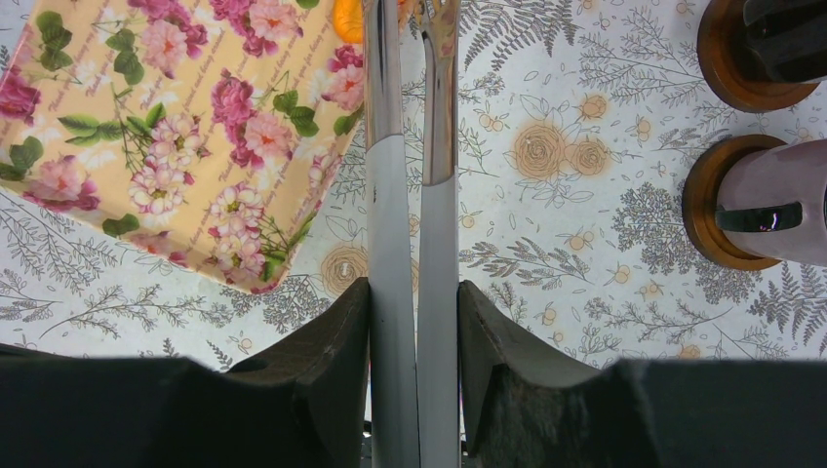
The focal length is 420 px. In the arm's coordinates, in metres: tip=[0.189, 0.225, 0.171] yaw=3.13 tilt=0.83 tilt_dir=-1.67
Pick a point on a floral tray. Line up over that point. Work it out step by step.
Floral tray: pixel (181, 101)
Where the gripper would land: (415, 290)
Error right in the picture ≈ -0.148 m
Error up in the picture ≈ 0.107 m
Picture right, in the arm's axes = (cos(yaw), sin(yaw)) = (cos(3.13), sin(3.13)) = (-1.000, 0.012)
Picture up, in the arm's axes = (-sin(yaw), cos(yaw)) = (-0.012, -1.000)
Move = error right × picture right + error up × picture up = -0.148 × (-1.000, 0.012) + 0.107 × (-0.012, -1.000) = (0.147, -0.109) m
Goal = tip + move = (0.189, 0.225) + (0.147, -0.109) = (0.336, 0.116) m
Length of the move = √(0.147² + (-0.109)²) = 0.183 m
Lined up before moving (within 0.02 m)? 0.183 ≥ 0.02, so no
